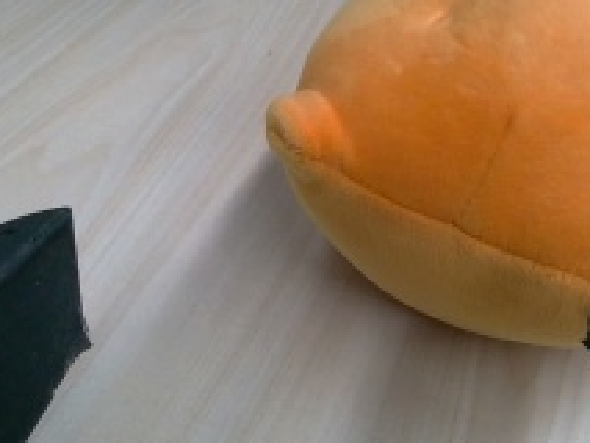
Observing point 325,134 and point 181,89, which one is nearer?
point 325,134

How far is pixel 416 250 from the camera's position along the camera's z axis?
0.480ft

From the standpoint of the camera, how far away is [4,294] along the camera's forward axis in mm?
74

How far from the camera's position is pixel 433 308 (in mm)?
168

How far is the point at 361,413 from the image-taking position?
0.177m

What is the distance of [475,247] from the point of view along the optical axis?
13.8 centimetres

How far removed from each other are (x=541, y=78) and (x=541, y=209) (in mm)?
29

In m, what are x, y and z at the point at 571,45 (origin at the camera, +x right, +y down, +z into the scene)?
(0.062, -0.040, 0.134)

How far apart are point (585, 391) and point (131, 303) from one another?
14.3 centimetres

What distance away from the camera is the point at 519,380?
7.38 inches

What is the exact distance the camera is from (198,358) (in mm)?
183

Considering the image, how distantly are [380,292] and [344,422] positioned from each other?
46mm

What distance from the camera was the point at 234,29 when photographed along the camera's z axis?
11.33 inches

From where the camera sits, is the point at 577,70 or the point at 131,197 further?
the point at 131,197

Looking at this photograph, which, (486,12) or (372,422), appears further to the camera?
(372,422)

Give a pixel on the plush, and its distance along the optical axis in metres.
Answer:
(527,125), 0.131 metres

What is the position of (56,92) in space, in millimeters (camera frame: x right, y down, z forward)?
(-101, -55, 250)

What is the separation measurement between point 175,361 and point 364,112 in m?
0.093
